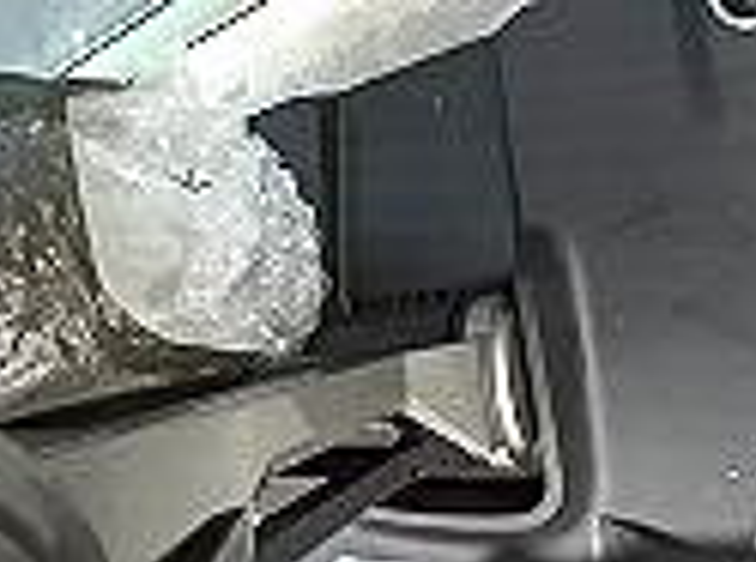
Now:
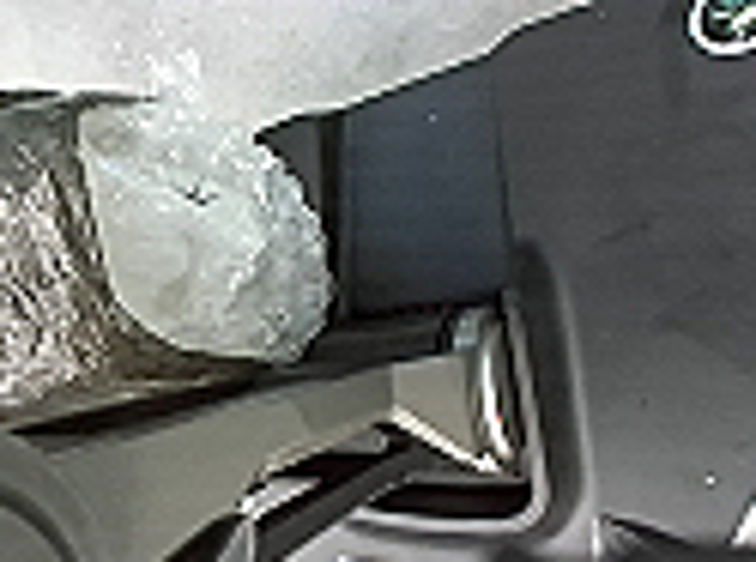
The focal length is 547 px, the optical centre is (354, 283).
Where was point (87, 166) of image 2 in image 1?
[75, 152]
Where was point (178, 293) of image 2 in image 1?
[169, 286]
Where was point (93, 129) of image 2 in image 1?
[80, 117]
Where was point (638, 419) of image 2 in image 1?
[656, 411]
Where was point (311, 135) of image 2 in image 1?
[310, 118]
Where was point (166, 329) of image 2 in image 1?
[158, 323]
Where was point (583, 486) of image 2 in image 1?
[595, 481]
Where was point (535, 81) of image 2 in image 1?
[545, 60]
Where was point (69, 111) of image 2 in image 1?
[56, 93]
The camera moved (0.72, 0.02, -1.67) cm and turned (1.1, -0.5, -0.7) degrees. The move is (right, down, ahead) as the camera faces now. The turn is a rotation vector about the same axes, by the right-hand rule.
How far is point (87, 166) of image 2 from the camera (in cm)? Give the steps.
Same point in image 1: (75, 152)
Lens distortion: small
Corrected for the turn = (75, 152) rotated by (-1.1, 0.5, 0.7) degrees = (84, 160)
Shift in y = 160 - 166 = -6 px, too small to triangulate
Depth ≈ 27.5 cm
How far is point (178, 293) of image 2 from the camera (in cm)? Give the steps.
Same point in image 1: (169, 286)
Lens distortion: small
Corrected for the turn = (169, 286) rotated by (-1.1, 0.5, 0.7) degrees = (174, 294)
Shift in x = 174 - 178 = -4 px, too small to triangulate
Depth ≈ 30.0 cm
